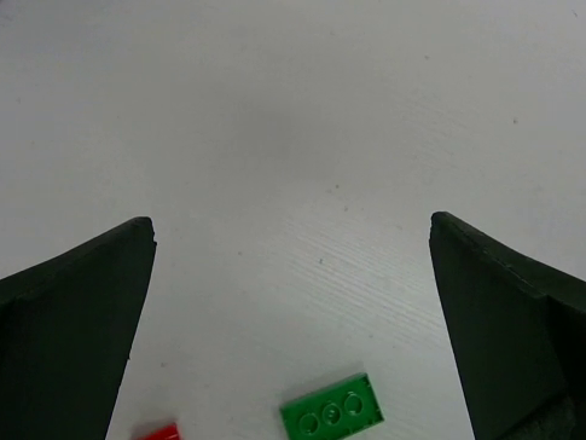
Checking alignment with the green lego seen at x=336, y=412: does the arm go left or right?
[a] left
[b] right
b

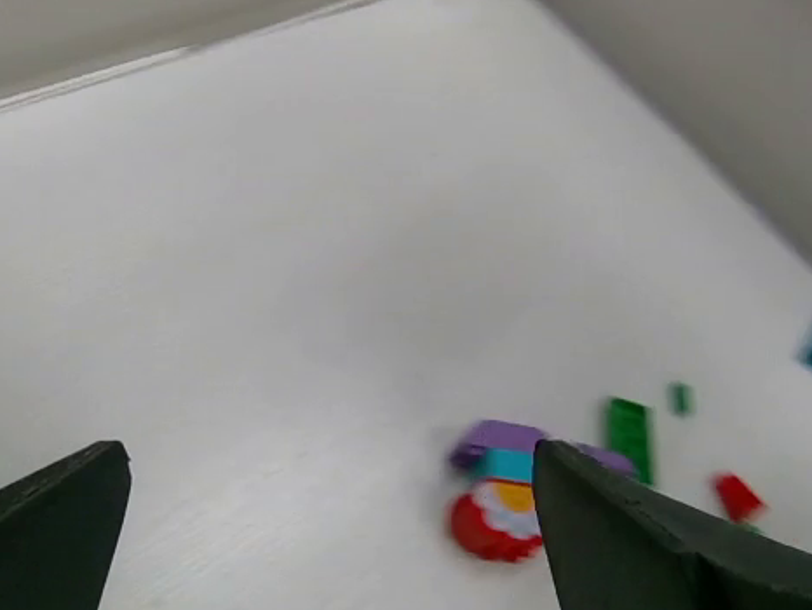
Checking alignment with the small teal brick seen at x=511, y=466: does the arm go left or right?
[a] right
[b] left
a

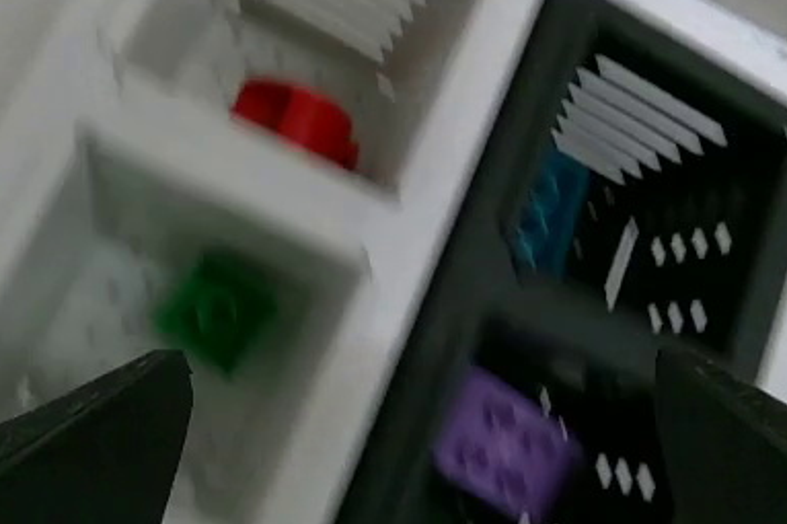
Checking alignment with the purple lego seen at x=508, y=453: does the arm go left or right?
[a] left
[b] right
b

